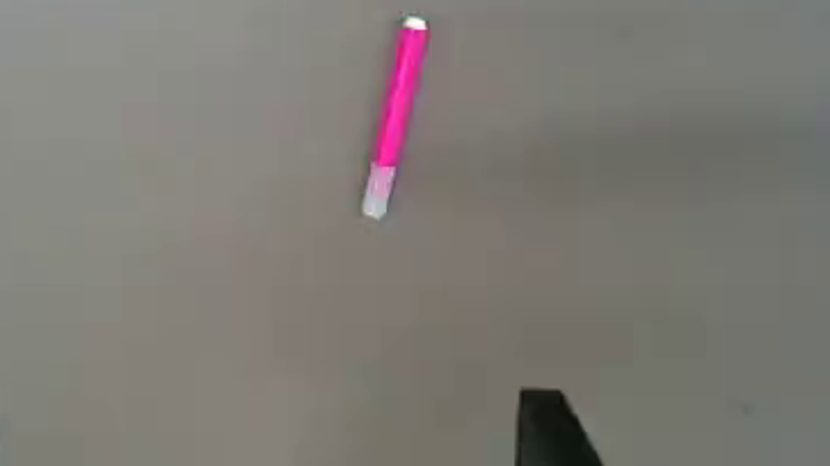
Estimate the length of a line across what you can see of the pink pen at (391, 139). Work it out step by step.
Physical size ≈ 13.3 cm
Endpoints: (374, 218), (418, 17)
Apparent size = √((418 - 374)² + (218 - 17)²) = 206 px
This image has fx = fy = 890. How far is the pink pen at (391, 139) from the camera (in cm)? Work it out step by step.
Depth = focal length · physical size / apparent size = 890 · 13.3 / 206 = 57.5 cm
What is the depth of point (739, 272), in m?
0.588
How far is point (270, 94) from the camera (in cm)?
57.8
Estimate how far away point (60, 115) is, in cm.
58.6
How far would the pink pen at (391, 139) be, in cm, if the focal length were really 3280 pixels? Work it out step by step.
Depth = focal length · physical size / apparent size = 3280 · 13.3 / 206 = 211.8 cm
